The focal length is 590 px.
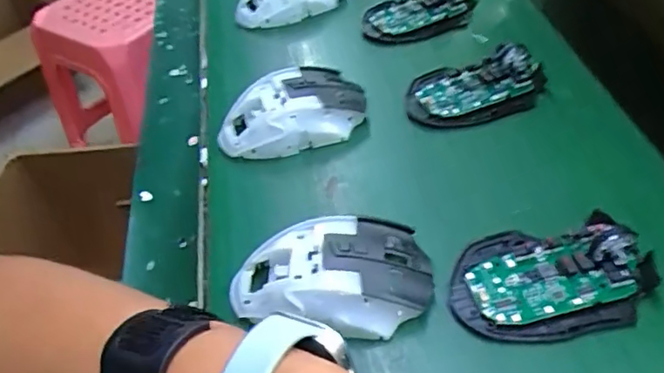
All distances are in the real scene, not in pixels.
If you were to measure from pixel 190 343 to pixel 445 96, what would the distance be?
0.302 metres

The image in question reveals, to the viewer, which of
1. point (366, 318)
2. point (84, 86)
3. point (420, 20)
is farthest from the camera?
point (84, 86)

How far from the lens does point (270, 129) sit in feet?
1.408

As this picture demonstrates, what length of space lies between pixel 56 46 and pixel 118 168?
0.363 metres

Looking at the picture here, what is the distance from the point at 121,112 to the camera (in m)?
1.096

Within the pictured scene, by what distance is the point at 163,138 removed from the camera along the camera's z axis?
1.521ft

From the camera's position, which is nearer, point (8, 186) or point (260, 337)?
point (260, 337)

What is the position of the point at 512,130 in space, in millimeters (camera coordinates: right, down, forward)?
(139, -43, 452)

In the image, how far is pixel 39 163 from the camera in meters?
1.064

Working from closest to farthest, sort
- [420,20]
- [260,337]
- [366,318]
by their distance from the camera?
[260,337] → [366,318] → [420,20]

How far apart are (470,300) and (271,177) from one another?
7.00 inches

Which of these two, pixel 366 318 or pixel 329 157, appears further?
pixel 329 157

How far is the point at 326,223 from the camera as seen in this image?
13.49 inches

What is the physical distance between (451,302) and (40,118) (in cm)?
213.0

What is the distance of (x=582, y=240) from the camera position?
0.343 metres

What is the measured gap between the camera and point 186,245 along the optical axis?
1.258ft

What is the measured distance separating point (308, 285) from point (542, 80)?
0.910ft

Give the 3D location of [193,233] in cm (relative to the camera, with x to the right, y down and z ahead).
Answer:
(-9.2, 3.1, 38.8)

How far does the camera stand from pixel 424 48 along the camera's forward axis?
533mm

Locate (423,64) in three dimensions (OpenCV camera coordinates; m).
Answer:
(0.083, -0.110, 0.532)

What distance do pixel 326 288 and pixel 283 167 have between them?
0.139 metres

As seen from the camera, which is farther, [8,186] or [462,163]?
[8,186]

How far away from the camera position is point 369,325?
322mm
